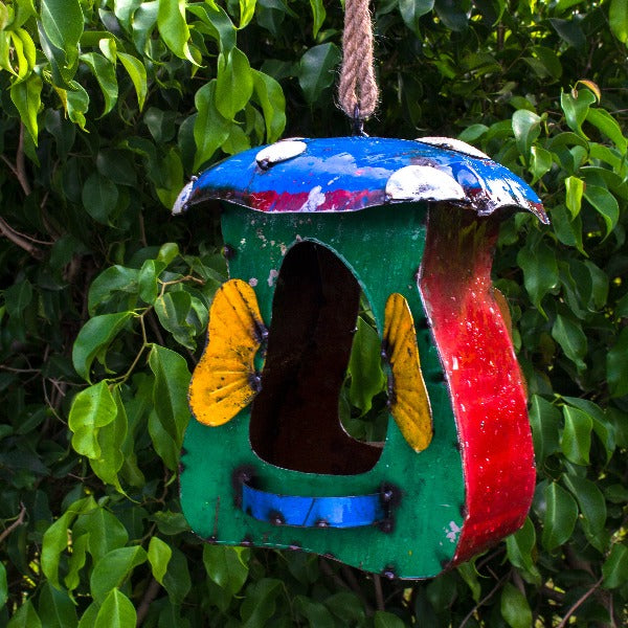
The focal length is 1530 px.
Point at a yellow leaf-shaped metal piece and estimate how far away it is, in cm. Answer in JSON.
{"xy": [407, 375], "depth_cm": 90.2}
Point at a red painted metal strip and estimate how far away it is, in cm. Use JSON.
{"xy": [479, 378], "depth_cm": 93.1}
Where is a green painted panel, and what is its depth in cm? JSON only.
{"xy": [398, 465], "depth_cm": 93.0}
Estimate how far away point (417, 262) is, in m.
0.911
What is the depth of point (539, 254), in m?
1.226
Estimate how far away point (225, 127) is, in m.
1.133
